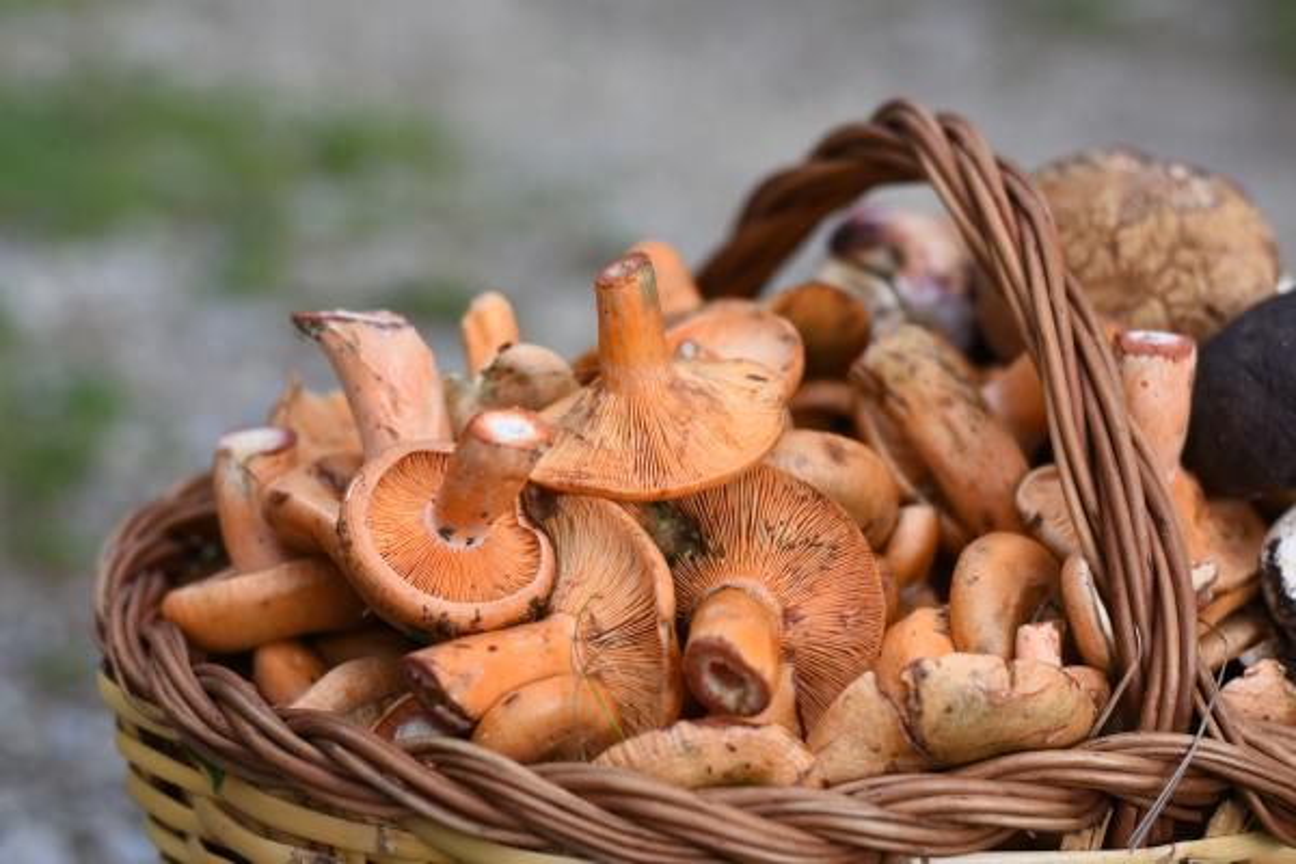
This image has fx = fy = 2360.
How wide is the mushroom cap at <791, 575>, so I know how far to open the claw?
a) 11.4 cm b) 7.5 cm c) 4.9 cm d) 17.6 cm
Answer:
b
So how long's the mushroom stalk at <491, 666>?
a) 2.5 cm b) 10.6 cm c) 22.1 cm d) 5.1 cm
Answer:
d
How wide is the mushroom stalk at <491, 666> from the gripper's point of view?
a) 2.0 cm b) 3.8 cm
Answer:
a
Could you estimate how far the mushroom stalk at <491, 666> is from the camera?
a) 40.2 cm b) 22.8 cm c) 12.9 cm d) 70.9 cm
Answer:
d
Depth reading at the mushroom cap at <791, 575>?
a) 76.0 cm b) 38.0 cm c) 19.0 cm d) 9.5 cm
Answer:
a
